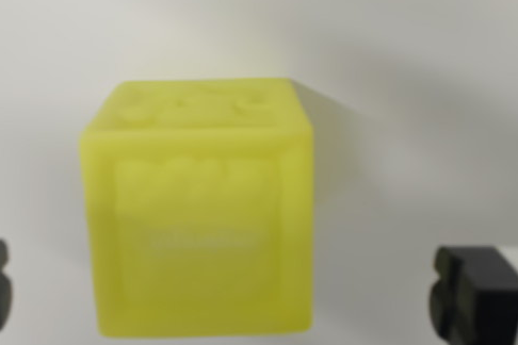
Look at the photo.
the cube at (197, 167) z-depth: 13 centimetres.
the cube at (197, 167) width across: 5 centimetres.
